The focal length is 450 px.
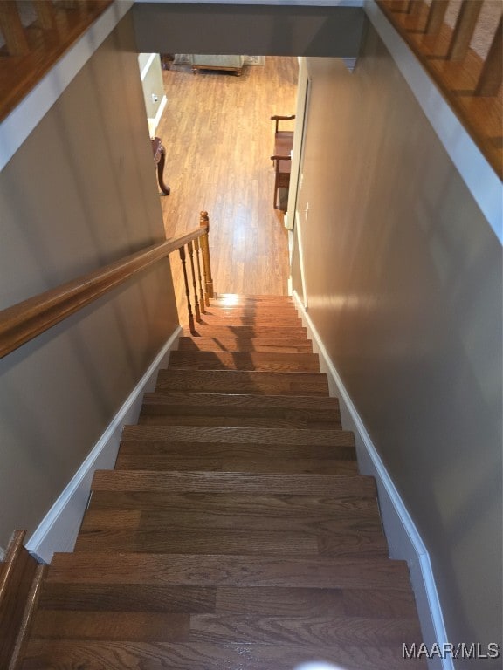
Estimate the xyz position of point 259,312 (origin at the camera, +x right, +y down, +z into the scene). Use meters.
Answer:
(0.08, -0.20, 4.11)

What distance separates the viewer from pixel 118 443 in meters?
1.90

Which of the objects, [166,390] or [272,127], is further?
[272,127]

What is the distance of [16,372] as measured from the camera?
1146mm

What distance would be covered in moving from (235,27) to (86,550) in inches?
89.9

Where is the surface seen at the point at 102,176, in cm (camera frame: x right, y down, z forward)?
(-59, -63, 177)

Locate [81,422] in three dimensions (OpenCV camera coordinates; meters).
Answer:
(-0.60, 0.31, 1.58)

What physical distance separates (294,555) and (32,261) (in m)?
1.14

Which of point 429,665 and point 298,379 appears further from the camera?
point 298,379

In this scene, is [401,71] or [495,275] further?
[401,71]

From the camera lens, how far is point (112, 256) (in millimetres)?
1885

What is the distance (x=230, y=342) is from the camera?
331cm

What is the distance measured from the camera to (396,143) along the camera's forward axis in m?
1.51

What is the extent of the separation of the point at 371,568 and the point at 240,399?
1.11 meters

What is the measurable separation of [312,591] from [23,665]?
2.34ft

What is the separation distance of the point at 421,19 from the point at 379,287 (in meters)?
0.87

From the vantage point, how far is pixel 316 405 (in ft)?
7.55

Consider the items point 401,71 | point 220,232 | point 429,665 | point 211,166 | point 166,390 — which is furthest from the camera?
point 211,166

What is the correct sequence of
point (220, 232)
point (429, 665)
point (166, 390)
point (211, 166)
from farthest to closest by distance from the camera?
point (211, 166) → point (220, 232) → point (166, 390) → point (429, 665)

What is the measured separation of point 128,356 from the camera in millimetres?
2141

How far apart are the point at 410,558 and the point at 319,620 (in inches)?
12.9

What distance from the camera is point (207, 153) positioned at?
22.8 feet

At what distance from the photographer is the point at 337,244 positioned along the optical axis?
250cm
